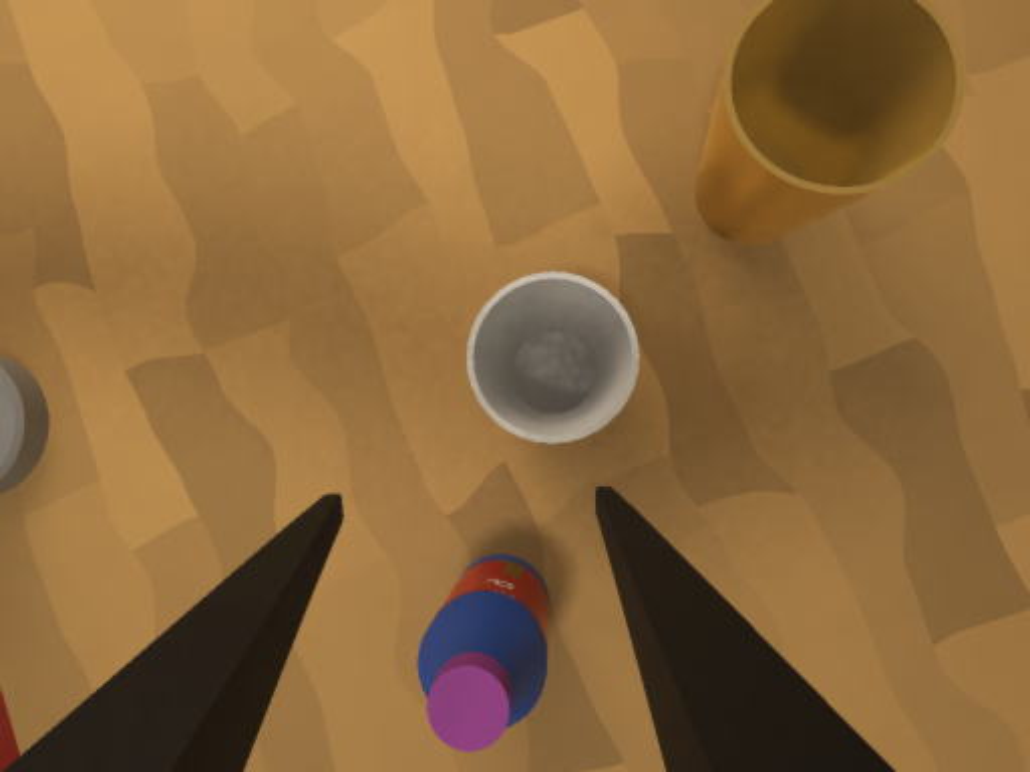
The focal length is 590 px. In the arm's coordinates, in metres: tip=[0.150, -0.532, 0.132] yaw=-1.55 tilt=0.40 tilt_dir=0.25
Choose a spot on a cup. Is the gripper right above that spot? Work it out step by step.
Cup: at (552, 356)
Spot straight below the gripper: (527, 451)
Offset right in the image ≈ 0.016 m
Offset up in the image ≈ 0.055 m
Image right, in the arm's axes = (cos(yaw), sin(yaw)) = (cos(-1.55), sin(-1.55)) = (0.021, -1.000)
Image up, in the arm's axes = (-sin(yaw), cos(yaw)) = (1.000, 0.021)
Move = offset right × image right + offset up × image up = 0.016 × (0.021, -1.000) + 0.055 × (1.000, 0.021) = (0.055, -0.015) m
Goal = tip + move = (0.150, -0.532) + (0.055, -0.015) = (0.205, -0.547) m
Distance to move = √(0.055² + (-0.015)²) = 0.057 m
Lined up (within 0.02 m)? 0.057 ≥ 0.02, so no
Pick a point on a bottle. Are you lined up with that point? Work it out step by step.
Bottle: at (485, 652)
Spot straight below the gripper: (527, 451)
Offset right in the image ≈ -0.012 m
Offset up in the image ≈ -0.072 m
Image right, in the arm's axes = (cos(yaw), sin(yaw)) = (cos(-1.55), sin(-1.55)) = (0.021, -1.000)
Image up, in the arm's axes = (-sin(yaw), cos(yaw)) = (1.000, 0.021)
Move = offset right × image right + offset up × image up = -0.012 × (0.021, -1.000) + (-0.072) × (1.000, 0.021) = (-0.072, 0.010) m
Goal = tip + move = (0.150, -0.532) + (-0.072, 0.010) = (0.078, -0.522) m
Distance to move = √((-0.072)² + 0.010²) = 0.073 m
Lined up (within 0.02 m)? 0.073 ≥ 0.02, so no
